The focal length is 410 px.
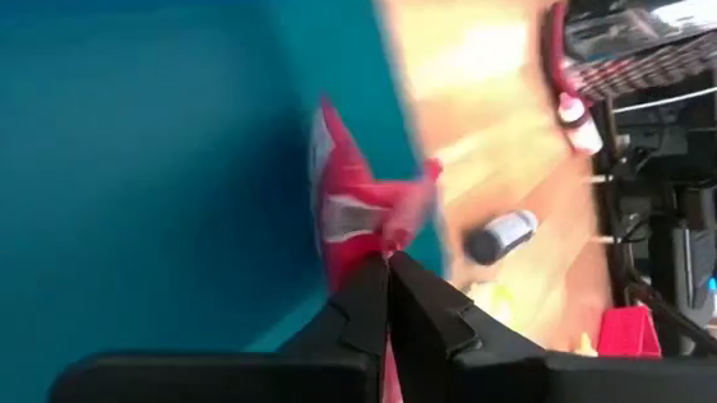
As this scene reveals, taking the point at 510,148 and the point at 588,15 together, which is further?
the point at 588,15

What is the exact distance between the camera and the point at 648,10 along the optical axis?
0.460m

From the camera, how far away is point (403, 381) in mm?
85

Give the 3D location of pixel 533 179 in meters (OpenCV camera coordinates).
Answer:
(0.209, -0.027, 0.497)

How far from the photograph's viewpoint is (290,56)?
0.754ft

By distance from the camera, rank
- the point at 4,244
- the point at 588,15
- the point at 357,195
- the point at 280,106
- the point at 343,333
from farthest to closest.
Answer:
1. the point at 588,15
2. the point at 280,106
3. the point at 4,244
4. the point at 357,195
5. the point at 343,333

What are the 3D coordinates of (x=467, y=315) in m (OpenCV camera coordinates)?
(0.018, 0.019, 0.070)

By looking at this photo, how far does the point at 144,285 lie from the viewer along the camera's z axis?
0.171m

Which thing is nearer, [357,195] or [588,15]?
[357,195]

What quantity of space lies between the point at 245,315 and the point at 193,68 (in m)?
0.122

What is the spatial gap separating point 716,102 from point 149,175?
110.0 cm

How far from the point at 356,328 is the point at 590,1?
1.928 ft

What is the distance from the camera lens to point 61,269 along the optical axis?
0.149 metres

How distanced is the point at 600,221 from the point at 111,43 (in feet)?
2.442

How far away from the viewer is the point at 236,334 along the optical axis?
0.200m

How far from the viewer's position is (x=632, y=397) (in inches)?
1.43

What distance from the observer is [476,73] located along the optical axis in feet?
1.315

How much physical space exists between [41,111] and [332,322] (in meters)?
0.146

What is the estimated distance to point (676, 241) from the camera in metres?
0.896

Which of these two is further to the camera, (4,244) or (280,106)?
(280,106)

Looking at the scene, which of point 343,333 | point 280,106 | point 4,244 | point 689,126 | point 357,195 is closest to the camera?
point 343,333

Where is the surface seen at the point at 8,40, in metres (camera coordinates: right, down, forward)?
(-0.122, -0.056, 0.138)

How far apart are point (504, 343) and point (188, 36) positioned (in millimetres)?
186
